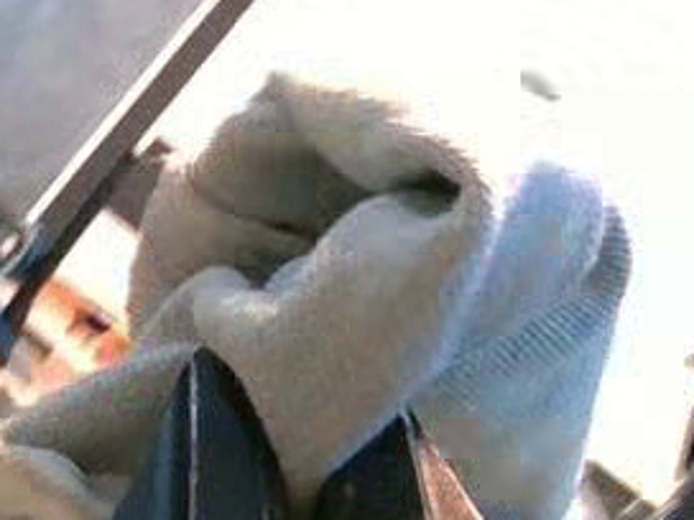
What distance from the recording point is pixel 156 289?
0.411ft

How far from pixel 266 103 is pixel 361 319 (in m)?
0.04

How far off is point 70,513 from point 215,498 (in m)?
0.03

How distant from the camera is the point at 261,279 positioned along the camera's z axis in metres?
0.12

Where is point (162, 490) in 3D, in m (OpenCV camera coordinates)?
(-0.014, 0.018, 0.079)

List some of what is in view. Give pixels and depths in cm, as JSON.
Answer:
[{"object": "pale cloth", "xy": [371, 240], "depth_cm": 8.9}]

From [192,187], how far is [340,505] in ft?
0.17

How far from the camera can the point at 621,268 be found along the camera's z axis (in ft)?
0.38

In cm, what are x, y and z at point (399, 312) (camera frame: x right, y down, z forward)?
(0.4, 0.4, 8.5)

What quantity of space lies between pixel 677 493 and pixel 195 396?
361 mm

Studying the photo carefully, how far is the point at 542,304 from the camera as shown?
4.30 inches

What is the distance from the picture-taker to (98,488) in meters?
0.10

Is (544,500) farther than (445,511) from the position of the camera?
Yes

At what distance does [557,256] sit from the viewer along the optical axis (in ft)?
0.35

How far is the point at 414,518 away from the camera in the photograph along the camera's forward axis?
0.257 feet

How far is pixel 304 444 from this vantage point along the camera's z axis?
0.09 metres

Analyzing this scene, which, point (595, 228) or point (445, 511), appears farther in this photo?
point (595, 228)
